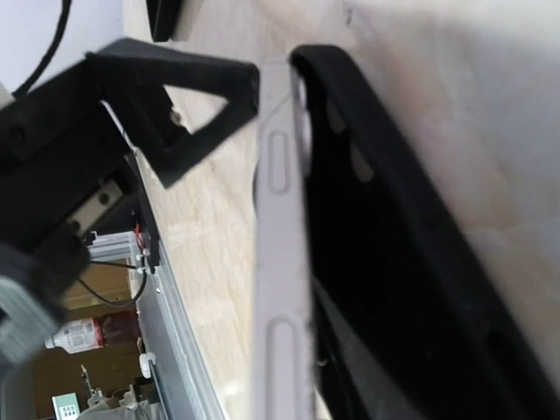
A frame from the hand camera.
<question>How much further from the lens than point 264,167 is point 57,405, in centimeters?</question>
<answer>The extra depth of point 57,405 over point 264,167 is 306.7 centimeters.</answer>
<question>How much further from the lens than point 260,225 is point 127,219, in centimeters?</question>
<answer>The extra depth of point 127,219 over point 260,225 is 50.1 centimeters.</answer>
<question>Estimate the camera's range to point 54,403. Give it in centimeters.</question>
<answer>The depth of point 54,403 is 313.5 centimeters.</answer>
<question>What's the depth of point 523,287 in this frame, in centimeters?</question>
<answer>In this image, the depth of point 523,287 is roughly 7.4 centimeters.</answer>
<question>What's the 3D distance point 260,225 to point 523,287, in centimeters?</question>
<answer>In the real scene, point 260,225 and point 523,287 are separated by 5.0 centimeters, point to point.</answer>
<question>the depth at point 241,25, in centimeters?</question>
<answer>From where the picture was taken, point 241,25 is about 18.2 centimeters away.</answer>
